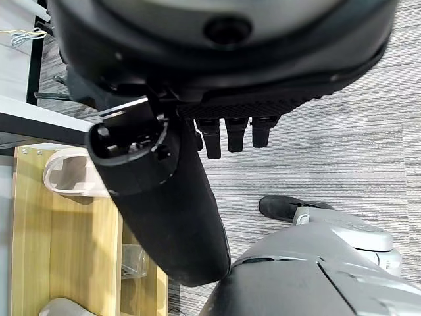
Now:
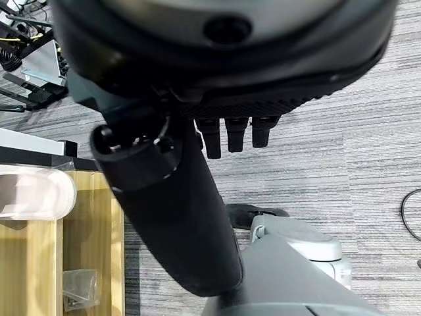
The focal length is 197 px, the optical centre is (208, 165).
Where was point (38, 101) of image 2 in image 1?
hidden
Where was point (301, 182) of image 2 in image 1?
[351, 176]
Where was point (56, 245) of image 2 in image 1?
[118, 219]
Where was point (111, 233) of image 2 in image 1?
hidden
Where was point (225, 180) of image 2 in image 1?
[267, 170]
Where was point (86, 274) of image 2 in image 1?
[135, 249]
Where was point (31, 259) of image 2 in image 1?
[96, 230]
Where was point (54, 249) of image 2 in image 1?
[116, 223]
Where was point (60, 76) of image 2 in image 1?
hidden
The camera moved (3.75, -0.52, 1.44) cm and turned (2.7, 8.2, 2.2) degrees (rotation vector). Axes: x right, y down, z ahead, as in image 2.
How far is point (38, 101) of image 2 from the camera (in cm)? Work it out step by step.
In image 1: hidden, so can't triangulate
Depth by eye ≈ 75.2 cm
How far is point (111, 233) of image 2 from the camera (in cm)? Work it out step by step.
In image 1: hidden, so can't triangulate
Depth by eye ≈ 53.2 cm
